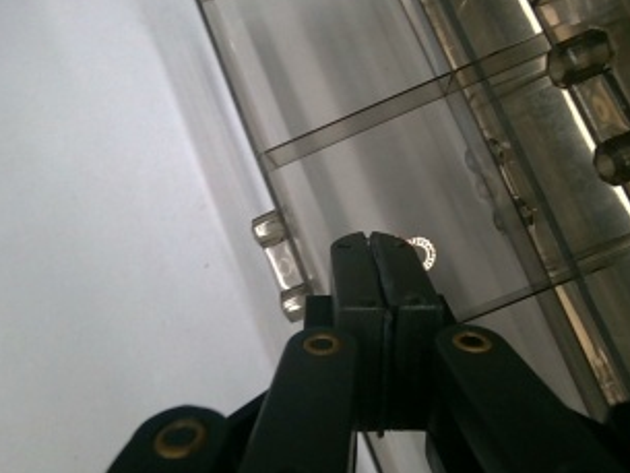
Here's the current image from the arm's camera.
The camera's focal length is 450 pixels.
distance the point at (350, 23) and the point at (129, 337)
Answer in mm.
~164 millimeters.
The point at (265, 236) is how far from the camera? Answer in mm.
~141 millimeters.
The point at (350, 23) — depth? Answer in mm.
~197 millimeters.
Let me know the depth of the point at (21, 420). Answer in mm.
~184 millimeters.
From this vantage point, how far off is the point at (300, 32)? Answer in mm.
~198 millimeters.
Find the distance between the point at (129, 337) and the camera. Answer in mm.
~185 millimeters.
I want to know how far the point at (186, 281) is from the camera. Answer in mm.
~186 millimeters.
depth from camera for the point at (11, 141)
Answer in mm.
~200 millimeters.
